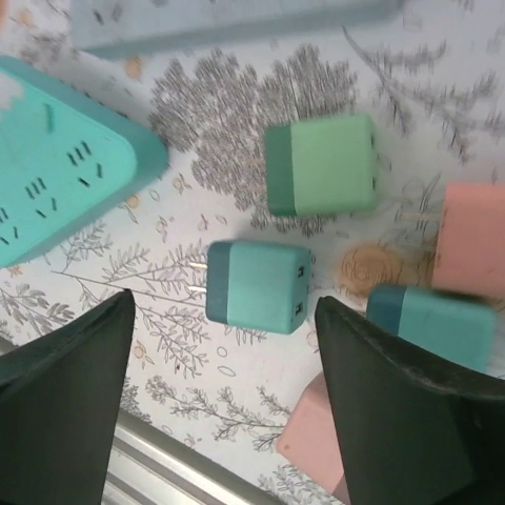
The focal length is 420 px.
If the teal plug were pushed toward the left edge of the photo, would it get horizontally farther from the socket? No
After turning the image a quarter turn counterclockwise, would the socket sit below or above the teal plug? Below
